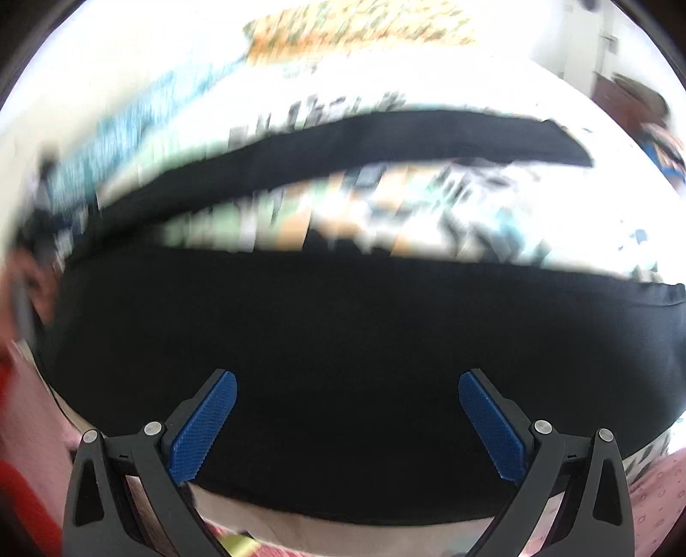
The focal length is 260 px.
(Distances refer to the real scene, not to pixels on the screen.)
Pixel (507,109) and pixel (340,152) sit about 0.364 meters from each other.
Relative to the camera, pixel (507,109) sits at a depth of 0.335 meters.
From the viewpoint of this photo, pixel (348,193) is 0.241 meters away.
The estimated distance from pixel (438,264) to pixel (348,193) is 0.118 meters.
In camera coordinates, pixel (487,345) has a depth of 0.140 meters.
